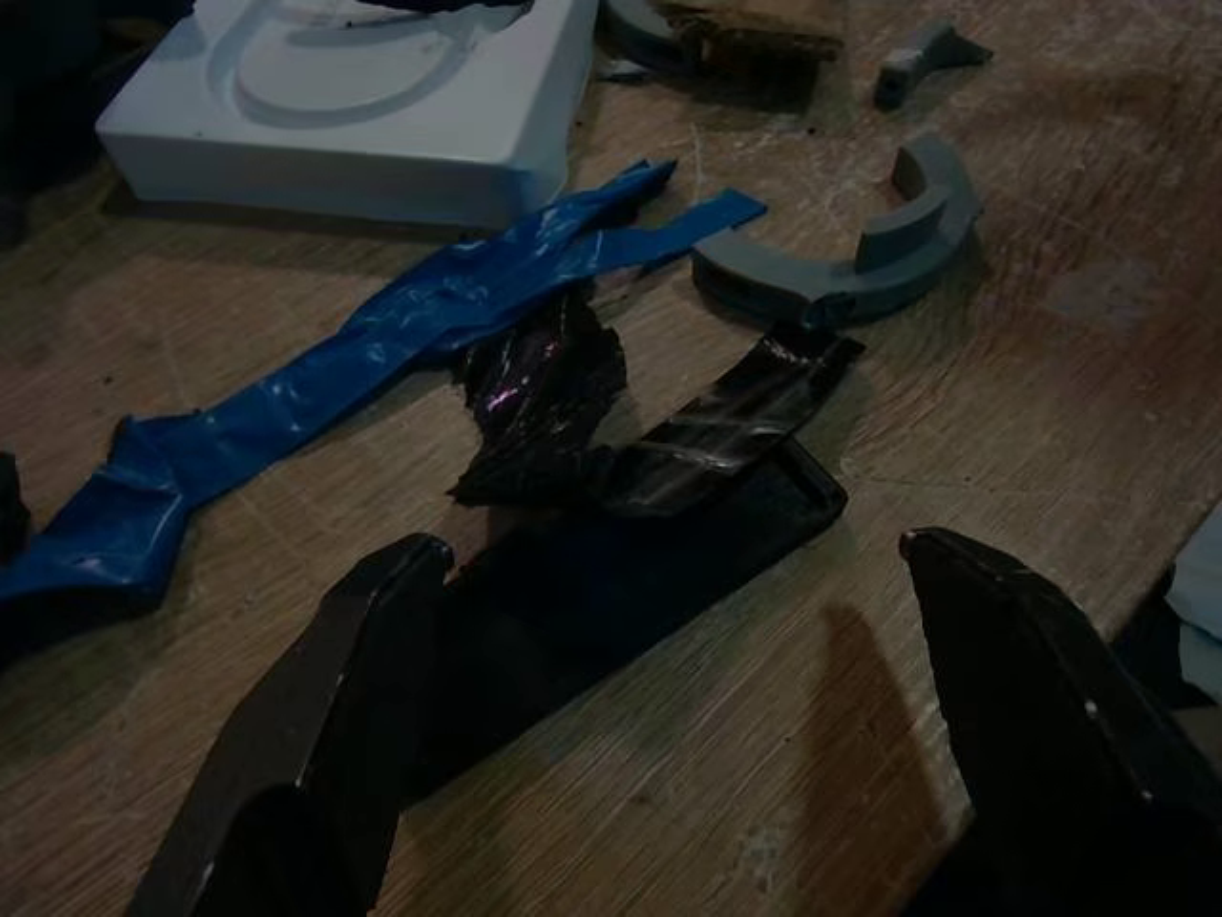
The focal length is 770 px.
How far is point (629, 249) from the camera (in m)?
0.167
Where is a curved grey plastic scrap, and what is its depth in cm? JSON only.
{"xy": [909, 243], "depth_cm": 15.4}
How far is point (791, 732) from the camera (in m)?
0.115
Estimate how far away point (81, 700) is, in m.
0.123
